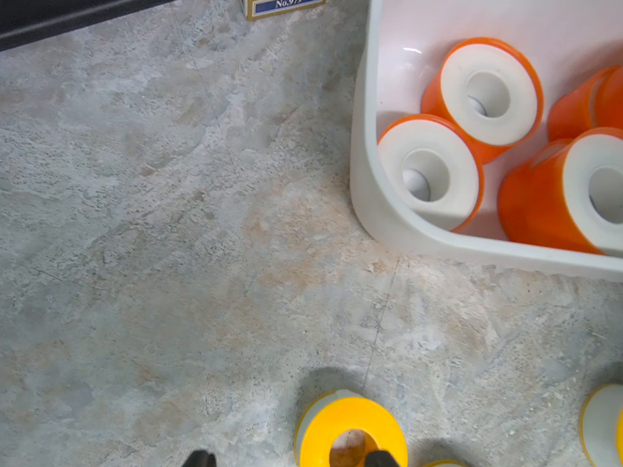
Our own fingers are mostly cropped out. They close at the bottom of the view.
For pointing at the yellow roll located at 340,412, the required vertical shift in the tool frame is down.
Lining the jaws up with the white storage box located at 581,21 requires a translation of 18.6 centimetres right and 12.8 centimetres up.
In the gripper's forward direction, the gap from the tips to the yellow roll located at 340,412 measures 6.9 centimetres.
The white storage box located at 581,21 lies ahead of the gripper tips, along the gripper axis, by 19.5 centimetres.
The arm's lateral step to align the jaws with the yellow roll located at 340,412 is 2.8 centimetres right.
